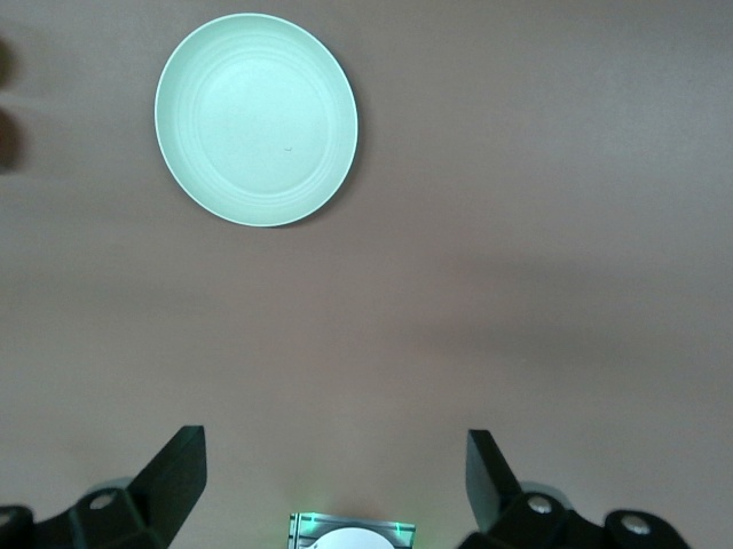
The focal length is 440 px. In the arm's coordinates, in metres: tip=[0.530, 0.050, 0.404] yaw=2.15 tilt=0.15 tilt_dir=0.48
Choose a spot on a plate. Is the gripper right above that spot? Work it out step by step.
Plate: at (258, 122)
Where the gripper would land: (361, 238)
Error right in the picture ≈ -0.116 m
Error up in the picture ≈ 0.138 m
Picture right, in the arm's axes = (cos(yaw), sin(yaw)) = (cos(2.15), sin(2.15)) = (-0.547, 0.837)
Picture up, in the arm's axes = (-sin(yaw), cos(yaw)) = (-0.837, -0.547)
Move = error right · picture right + error up · picture up = -0.116 · (-0.547, 0.837) + 0.138 · (-0.837, -0.547) = (-0.052, -0.173) m
Goal = tip + move = (0.530, 0.050) + (-0.052, -0.173) = (0.478, -0.123) m
Length of the move = √((-0.052)² + (-0.173)²) = 0.181 m
Lined up (within 0.02 m)? 0.181 ≥ 0.02, so no
